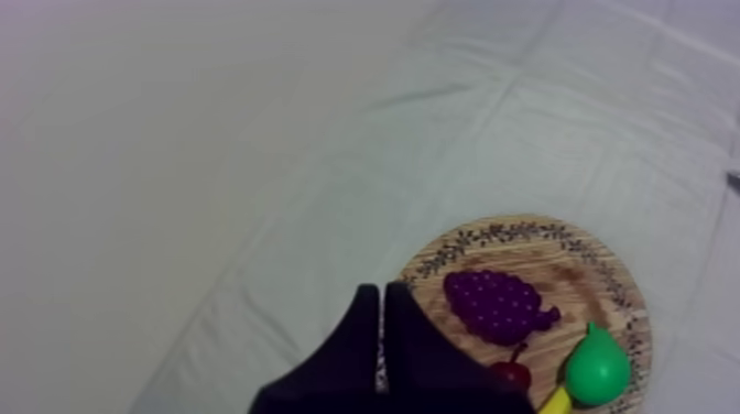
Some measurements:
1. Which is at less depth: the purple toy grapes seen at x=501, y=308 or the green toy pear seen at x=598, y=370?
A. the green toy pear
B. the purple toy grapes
A
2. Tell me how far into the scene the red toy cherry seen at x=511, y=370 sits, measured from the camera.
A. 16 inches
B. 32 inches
A
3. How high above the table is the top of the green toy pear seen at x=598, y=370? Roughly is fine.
2 inches
